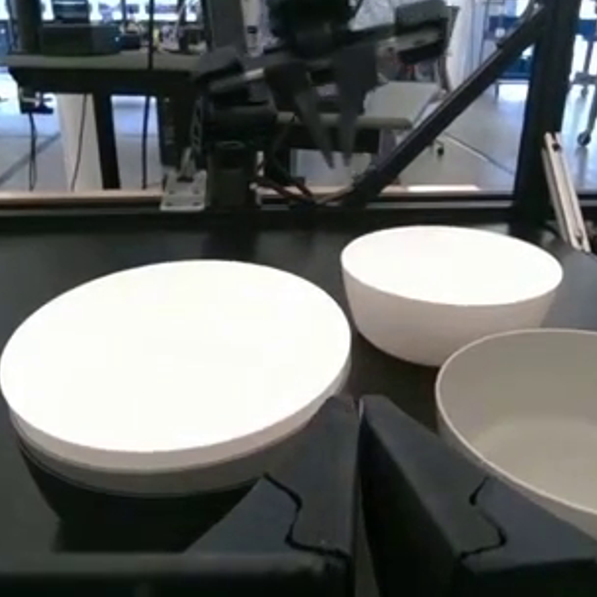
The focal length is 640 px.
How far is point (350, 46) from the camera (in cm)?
44.7
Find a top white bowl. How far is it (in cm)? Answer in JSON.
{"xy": [448, 285], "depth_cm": 50.5}
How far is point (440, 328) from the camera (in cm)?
40.6
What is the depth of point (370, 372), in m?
0.441
